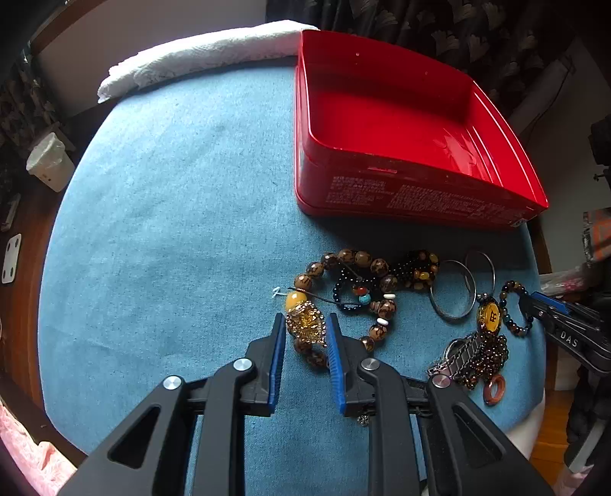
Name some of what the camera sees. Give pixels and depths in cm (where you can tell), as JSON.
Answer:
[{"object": "silver chain", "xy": [363, 419]}, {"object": "red tin", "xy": [420, 198], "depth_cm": 14.1}]

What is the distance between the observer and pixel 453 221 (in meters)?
0.169

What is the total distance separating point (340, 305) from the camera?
0.483 ft

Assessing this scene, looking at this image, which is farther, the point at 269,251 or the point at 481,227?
the point at 481,227

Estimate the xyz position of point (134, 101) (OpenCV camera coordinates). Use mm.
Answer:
(-233, -216, 199)

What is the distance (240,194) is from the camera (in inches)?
6.56

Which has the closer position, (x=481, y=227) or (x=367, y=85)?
(x=481, y=227)

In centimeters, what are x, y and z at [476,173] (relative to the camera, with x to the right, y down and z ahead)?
(20.6, -10.3, 21.2)

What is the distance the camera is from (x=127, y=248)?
143 millimetres

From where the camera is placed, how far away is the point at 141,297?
135mm

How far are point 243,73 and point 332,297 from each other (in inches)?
11.40

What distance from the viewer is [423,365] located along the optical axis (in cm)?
14.0

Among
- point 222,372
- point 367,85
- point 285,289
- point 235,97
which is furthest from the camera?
point 367,85

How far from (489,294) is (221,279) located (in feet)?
0.722

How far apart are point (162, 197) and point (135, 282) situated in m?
0.071

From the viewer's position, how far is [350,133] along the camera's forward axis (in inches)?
7.85

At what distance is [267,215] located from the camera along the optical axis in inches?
6.43

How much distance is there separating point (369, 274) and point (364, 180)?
5.9 centimetres
